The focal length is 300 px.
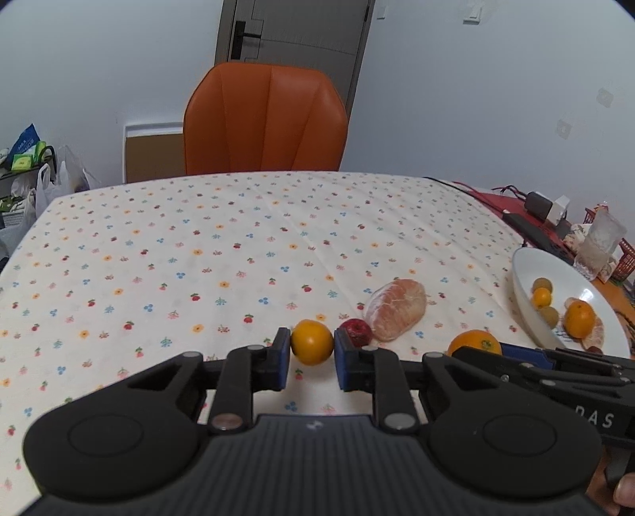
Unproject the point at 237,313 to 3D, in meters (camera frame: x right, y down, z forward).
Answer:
(-0.055, 0.034, 0.204)

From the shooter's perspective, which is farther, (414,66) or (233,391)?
(414,66)

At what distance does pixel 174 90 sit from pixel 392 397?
174.5cm

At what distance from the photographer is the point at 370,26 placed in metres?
1.336

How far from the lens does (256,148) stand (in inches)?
33.11

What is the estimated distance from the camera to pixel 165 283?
21.2 cm

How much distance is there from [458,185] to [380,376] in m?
0.589

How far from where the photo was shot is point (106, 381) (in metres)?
0.138

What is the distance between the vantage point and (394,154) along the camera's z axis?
1.407m

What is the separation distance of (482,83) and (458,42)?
0.243 meters

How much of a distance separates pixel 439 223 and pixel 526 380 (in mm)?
311

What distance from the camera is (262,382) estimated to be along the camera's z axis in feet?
0.326

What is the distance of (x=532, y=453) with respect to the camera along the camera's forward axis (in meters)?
0.039

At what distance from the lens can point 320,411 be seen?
0.156m

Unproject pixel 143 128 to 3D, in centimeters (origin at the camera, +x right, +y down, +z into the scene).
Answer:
(-94.5, -75.9, 131.5)

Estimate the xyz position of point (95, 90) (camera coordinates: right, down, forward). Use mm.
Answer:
(-1187, -950, 1050)

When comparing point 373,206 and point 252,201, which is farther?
point 373,206

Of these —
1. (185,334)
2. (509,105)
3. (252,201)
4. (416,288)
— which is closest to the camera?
(185,334)

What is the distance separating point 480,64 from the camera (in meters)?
0.806

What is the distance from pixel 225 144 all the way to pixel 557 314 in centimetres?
85.4

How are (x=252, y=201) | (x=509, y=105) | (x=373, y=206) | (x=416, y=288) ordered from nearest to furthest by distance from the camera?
(x=416, y=288)
(x=252, y=201)
(x=373, y=206)
(x=509, y=105)

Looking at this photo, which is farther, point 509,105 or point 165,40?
point 165,40

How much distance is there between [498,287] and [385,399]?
0.919ft
